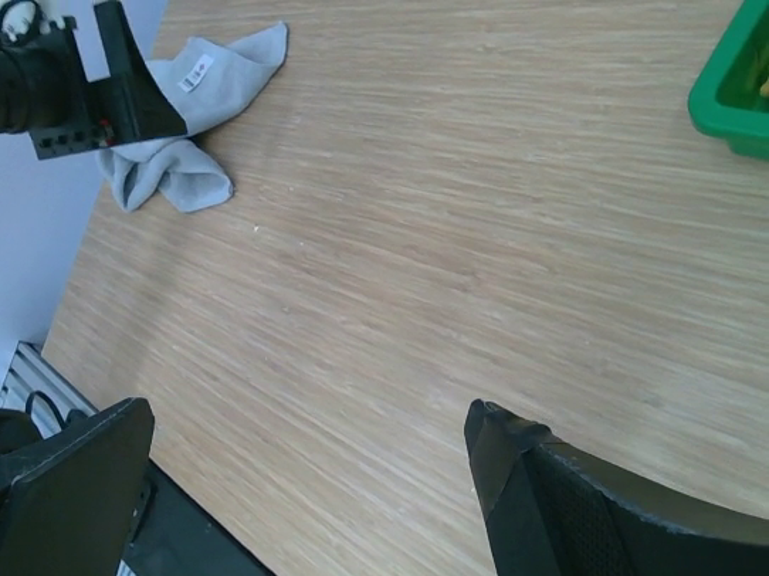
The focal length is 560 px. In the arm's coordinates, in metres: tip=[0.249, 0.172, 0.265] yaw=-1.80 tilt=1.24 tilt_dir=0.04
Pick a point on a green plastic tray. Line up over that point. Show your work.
Green plastic tray: pixel (727, 107)
Spot straight below the gripper: (562, 457)
Error right in the picture: about 0.112 m
Error up in the picture: about 0.166 m
Picture right, in the arm's axes = (cos(yaw), sin(yaw)) = (cos(-1.80), sin(-1.80)) = (-0.227, -0.974)
Picture up, in the arm's axes = (-sin(yaw), cos(yaw)) = (0.974, -0.227)
Move = error right * picture right + error up * picture up = 0.112 * (-0.227, -0.974) + 0.166 * (0.974, -0.227) = (0.136, -0.147) m
Target = tip + move = (0.249, 0.172) + (0.136, -0.147) = (0.385, 0.025) m
Distance to move = sqrt(0.136^2 + (-0.147)^2) = 0.200 m
Already lined up (within 0.02 m)? 0.200 >= 0.02, so no
